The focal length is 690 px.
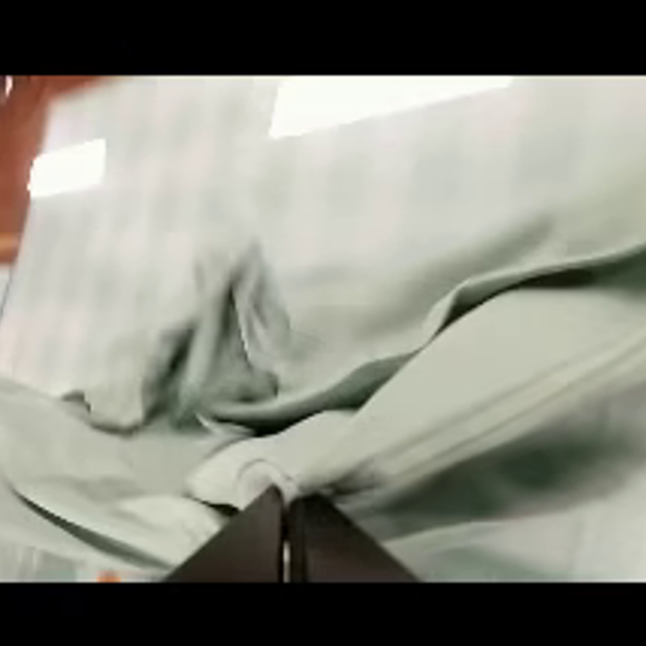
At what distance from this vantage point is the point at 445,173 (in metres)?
0.468

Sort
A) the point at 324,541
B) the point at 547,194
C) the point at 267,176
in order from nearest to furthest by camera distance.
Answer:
the point at 324,541
the point at 547,194
the point at 267,176

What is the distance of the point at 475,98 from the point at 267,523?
0.386 m

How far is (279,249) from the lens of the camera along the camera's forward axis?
1.795 ft

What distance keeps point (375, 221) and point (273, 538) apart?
367 mm

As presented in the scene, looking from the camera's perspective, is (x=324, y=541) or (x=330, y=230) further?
(x=330, y=230)

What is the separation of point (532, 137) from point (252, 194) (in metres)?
0.242

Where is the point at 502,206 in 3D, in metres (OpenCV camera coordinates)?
(0.109, -0.070, 0.433)

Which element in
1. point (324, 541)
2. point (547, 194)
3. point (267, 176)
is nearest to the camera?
point (324, 541)

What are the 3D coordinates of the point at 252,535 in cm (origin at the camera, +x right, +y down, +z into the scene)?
(-1.6, 4.7, 15.0)

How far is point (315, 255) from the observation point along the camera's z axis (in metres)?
0.521

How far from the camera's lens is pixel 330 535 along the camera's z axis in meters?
0.151

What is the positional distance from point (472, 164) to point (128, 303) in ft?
1.204

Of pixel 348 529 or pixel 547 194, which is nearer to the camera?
pixel 348 529

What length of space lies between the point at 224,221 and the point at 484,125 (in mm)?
240

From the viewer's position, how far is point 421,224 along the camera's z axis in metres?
0.469

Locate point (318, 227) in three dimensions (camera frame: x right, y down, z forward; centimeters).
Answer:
(-0.4, -7.2, 52.9)

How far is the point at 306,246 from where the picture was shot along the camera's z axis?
53.1 centimetres

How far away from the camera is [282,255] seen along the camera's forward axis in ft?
1.781

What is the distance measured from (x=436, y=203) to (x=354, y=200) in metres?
0.071

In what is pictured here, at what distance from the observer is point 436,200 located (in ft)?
1.528

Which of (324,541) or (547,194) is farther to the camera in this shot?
(547,194)

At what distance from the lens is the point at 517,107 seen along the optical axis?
1.480 feet
